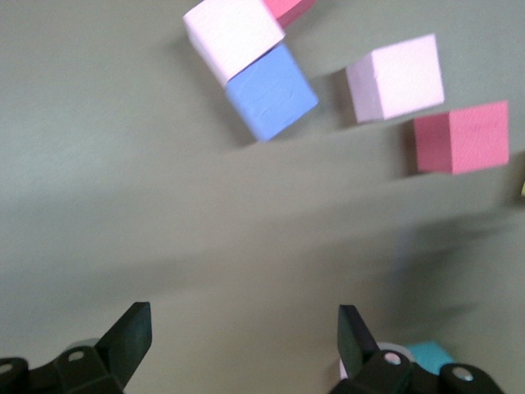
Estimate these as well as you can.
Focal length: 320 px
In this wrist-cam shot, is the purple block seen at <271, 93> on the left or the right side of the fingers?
right
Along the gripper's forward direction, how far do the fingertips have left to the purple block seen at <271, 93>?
roughly 0.125 metres
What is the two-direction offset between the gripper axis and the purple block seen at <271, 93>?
right: 0.015 metres, up: 0.145 metres
